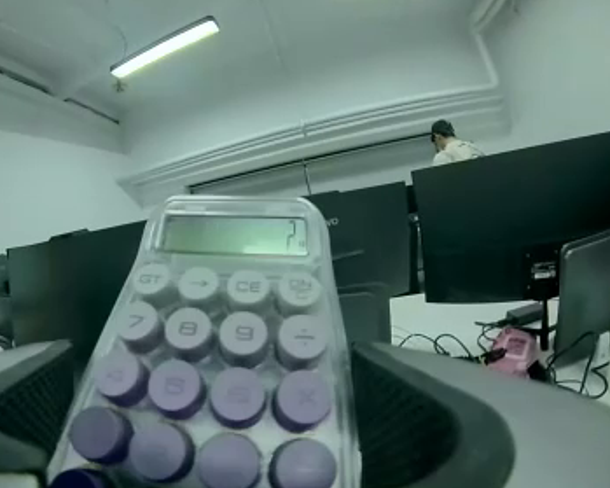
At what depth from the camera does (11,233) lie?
4.623ft

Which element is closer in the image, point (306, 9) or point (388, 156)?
point (306, 9)

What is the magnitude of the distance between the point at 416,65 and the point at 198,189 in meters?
3.372

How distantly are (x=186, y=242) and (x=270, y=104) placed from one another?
343.2cm

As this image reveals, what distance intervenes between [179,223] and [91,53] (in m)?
3.507

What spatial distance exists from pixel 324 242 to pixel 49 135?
138.61 inches

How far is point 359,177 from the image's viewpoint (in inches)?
138.45

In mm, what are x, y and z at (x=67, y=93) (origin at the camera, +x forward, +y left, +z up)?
(1984, 2765, 1835)

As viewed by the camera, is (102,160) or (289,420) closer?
(289,420)

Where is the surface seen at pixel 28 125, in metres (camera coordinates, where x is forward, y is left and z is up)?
(1.587, 2.844, 1.245)

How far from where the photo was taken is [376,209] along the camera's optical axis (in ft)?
2.335

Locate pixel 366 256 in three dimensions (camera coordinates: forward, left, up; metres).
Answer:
(0.664, -0.147, -0.030)

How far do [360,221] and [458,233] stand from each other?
0.871 feet

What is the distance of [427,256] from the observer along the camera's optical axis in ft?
2.438

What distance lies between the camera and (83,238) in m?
0.305

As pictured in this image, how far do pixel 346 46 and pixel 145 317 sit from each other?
375.3cm

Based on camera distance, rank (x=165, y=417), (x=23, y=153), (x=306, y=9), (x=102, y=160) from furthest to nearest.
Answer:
(x=102, y=160), (x=306, y=9), (x=23, y=153), (x=165, y=417)

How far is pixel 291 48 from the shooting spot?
289.4 cm

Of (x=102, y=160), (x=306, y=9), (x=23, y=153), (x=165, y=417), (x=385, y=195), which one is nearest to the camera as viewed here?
(x=165, y=417)

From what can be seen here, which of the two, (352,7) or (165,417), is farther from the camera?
(352,7)

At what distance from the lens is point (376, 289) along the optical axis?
50.6 cm

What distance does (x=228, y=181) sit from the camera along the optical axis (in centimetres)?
359.1

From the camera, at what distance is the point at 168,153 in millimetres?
3170
